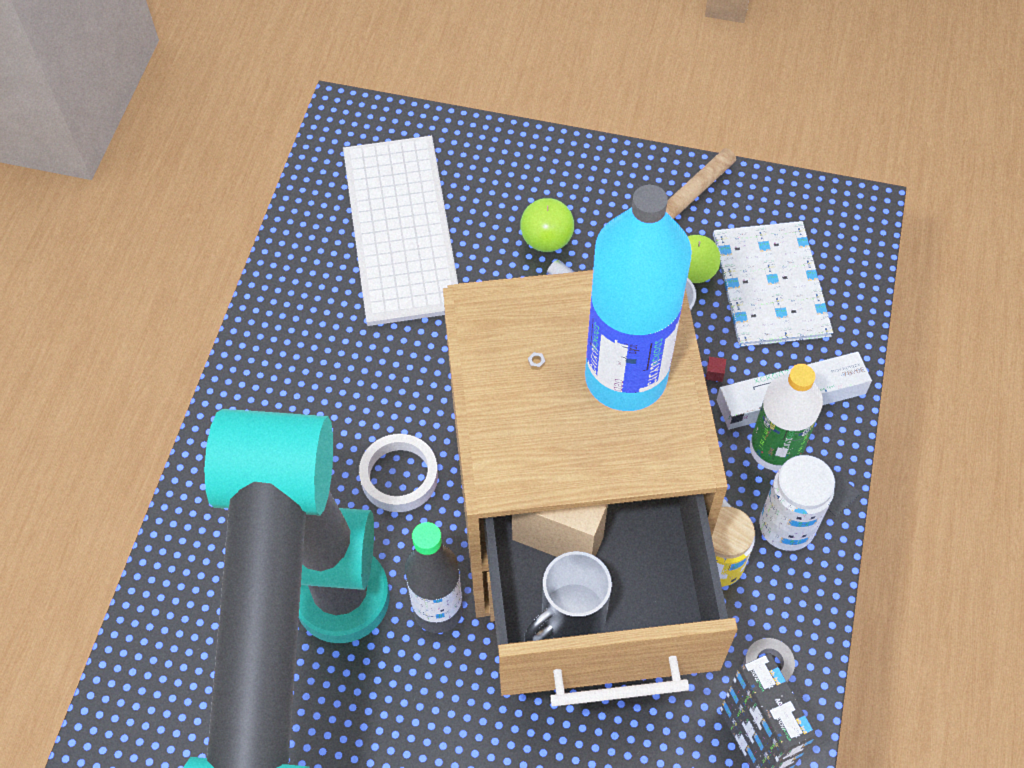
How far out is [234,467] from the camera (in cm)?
116.3

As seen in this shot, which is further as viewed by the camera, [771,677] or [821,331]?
[821,331]

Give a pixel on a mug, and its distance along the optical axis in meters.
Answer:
(572, 593), 1.482 meters

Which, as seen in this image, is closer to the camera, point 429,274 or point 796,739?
point 796,739

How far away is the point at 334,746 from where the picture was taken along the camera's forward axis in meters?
1.570

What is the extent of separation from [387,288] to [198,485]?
36.7cm

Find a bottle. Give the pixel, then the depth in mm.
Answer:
(433,581), 1501 mm

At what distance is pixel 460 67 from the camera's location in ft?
10.470

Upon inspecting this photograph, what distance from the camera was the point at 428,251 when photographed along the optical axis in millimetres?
1882

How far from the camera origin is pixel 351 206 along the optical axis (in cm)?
192.5

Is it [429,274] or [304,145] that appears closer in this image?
[429,274]

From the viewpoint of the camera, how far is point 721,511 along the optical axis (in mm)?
1595

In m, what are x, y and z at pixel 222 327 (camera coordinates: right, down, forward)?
(-0.392, -0.076, 1.844)

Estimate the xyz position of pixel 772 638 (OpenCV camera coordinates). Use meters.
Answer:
(0.307, 0.300, 1.609)

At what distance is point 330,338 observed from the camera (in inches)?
72.24

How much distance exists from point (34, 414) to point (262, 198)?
2.224ft

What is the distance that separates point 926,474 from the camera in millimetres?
2676

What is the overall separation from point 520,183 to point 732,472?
0.532 m

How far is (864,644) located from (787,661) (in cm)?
98.4
